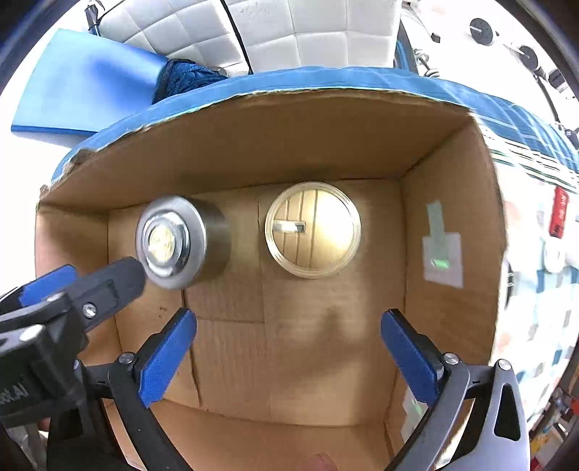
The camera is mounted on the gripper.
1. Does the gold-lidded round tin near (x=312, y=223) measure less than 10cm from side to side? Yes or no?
Yes.
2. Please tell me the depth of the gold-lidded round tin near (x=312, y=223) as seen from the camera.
Approx. 14.1cm.
